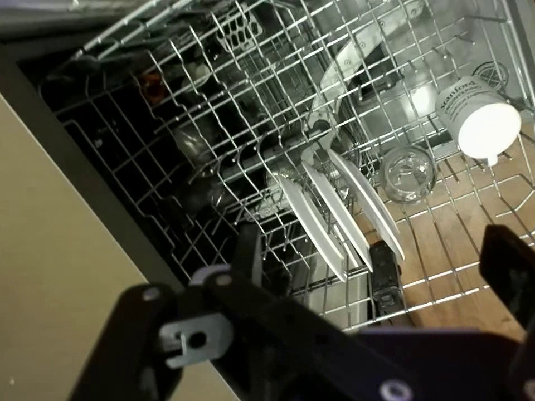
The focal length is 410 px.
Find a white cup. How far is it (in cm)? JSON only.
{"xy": [487, 125], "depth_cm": 52.7}
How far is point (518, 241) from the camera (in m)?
0.139
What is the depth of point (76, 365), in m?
0.517
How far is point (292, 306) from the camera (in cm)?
9.6
